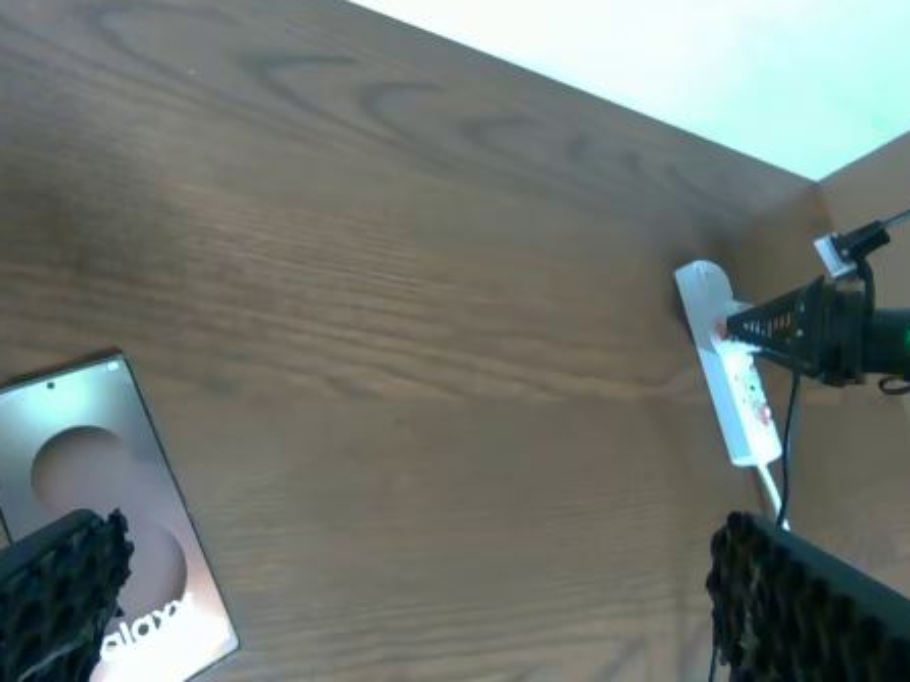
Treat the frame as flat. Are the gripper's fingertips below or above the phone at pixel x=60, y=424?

below

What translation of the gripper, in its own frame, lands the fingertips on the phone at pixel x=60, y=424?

left by 17.5 cm; down by 11.5 cm; forward by 19.2 cm

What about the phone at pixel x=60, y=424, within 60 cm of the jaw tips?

yes

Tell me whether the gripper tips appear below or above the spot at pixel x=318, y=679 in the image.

above

